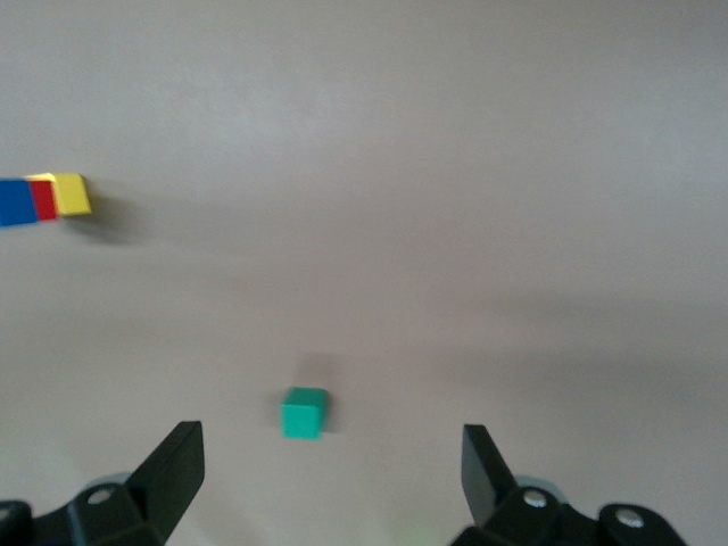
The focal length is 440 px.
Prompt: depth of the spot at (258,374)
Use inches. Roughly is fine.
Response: 24 inches

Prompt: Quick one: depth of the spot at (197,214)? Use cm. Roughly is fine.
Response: 57 centimeters

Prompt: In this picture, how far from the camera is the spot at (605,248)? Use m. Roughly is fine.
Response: 0.53 meters

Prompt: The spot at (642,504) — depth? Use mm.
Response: 596 millimeters

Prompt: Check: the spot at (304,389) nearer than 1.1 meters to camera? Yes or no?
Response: Yes

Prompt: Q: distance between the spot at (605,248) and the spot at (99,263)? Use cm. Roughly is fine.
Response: 66 centimeters

